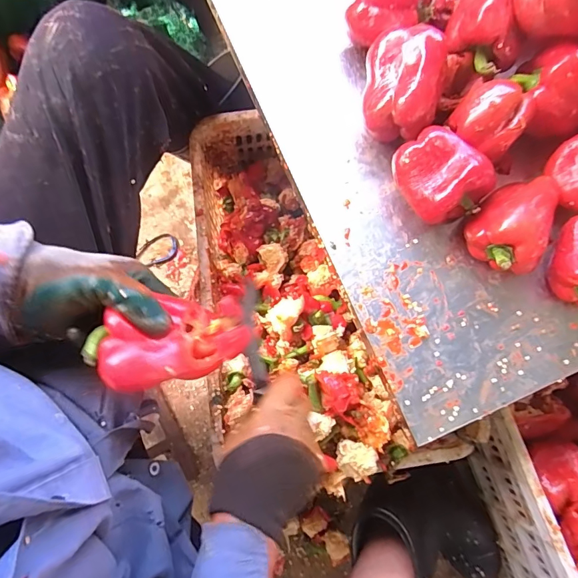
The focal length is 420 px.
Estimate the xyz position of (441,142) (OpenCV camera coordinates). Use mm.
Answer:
(158, -152, 430)

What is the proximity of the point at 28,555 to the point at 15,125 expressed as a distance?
14.09 inches

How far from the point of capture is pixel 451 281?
18.73 inches

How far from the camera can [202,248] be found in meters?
0.577

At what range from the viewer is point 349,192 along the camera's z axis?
49.0cm

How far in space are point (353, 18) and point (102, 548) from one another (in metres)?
0.578

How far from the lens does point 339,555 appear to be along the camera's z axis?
73.0 cm

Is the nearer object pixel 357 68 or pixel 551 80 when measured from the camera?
pixel 551 80

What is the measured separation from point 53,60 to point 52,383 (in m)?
0.300

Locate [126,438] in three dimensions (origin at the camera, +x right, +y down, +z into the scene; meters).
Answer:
(-0.160, 0.147, 0.408)

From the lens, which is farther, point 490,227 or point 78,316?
point 490,227

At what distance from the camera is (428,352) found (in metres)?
0.457

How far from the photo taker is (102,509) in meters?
0.300

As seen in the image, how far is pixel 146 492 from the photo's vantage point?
40.0 centimetres

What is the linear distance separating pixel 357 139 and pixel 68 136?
12.40 inches

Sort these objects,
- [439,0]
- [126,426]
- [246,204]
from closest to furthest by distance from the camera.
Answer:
[126,426], [439,0], [246,204]

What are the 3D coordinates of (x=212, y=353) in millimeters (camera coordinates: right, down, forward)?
(-69, 58, 374)

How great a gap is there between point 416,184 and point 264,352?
295 millimetres

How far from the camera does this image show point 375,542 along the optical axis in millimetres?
586

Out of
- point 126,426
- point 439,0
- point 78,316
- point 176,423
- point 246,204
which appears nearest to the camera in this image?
point 78,316

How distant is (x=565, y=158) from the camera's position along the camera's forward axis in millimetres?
465

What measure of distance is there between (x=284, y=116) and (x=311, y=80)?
5.8 cm

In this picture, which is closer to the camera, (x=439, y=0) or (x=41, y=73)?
(x=41, y=73)
